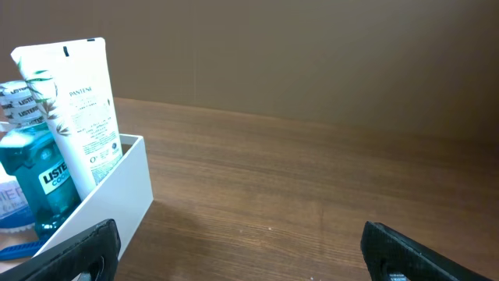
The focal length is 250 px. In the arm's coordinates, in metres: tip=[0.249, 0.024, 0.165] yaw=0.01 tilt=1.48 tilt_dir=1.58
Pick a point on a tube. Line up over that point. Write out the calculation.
Tube: at (63, 67)
Going straight down, the gripper lands: below the image
Offset right in the image: about -0.157 m
Offset up in the image: about 0.145 m
Image right, in the arm's axes = (cos(yaw), sin(yaw)) = (cos(0.01), sin(0.01)) = (1.000, 0.010)
Image up, in the arm's axes = (-sin(yaw), cos(yaw)) = (-0.010, 1.000)
Move = offset right * image right + offset up * image up = -0.157 * (1.000, 0.010) + 0.145 * (-0.010, 1.000) = (-0.158, 0.143) m
New position = tip + move = (0.249, 0.024) + (-0.158, 0.143) = (0.091, 0.167) m
Length of the move = sqrt((-0.158)^2 + 0.143^2) = 0.213 m
Lined up before the move (within 0.02 m)? 0.213 >= 0.02, so no
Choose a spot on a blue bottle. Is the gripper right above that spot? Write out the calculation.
Blue bottle: at (32, 160)
Going straight down, the gripper lands: below the image
Offset right in the image: about -0.190 m
Offset up in the image: about 0.119 m
Image right, in the arm's axes = (cos(yaw), sin(yaw)) = (cos(0.01), sin(0.01)) = (1.000, 0.010)
Image up, in the arm's axes = (-sin(yaw), cos(yaw)) = (-0.010, 1.000)
Move = offset right * image right + offset up * image up = -0.190 * (1.000, 0.010) + 0.119 * (-0.010, 1.000) = (-0.191, 0.117) m
New position = tip + move = (0.249, 0.024) + (-0.191, 0.117) = (0.058, 0.141) m
Length of the move = sqrt((-0.191)^2 + 0.117^2) = 0.224 m
Lined up (within 0.02 m)? 0.224 >= 0.02, so no
